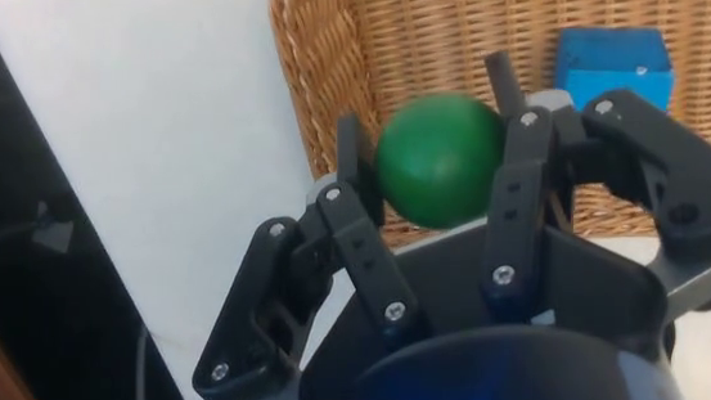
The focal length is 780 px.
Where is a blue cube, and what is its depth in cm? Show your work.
Location: (601, 59)
Endpoints: (556, 68), (672, 70)
Apparent span = sqrt((672 - 556)**2 + (70 - 68)**2) = 116 px
Actual span ~ 5.5 cm
Depth = focal length * actual span / apparent span = 780 * 5.5 / 116 = 37.0 cm
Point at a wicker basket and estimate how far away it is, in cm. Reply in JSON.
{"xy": [386, 19], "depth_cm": 44.0}
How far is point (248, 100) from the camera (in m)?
0.508
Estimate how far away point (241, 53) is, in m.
0.488
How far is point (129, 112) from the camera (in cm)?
53.1
